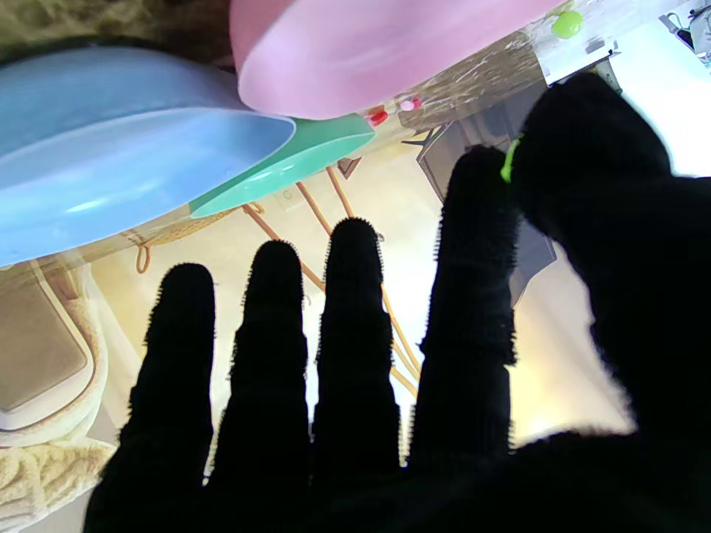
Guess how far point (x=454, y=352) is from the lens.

10.7 cm.

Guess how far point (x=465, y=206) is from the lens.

11.1 cm.

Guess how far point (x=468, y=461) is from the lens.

9.3 cm.

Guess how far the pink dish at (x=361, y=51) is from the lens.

16.4 cm.

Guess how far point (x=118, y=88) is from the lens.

8.8 cm.

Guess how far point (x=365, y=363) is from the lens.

10.8 cm.

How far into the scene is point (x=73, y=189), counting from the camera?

It's roughly 16.0 cm from the lens.

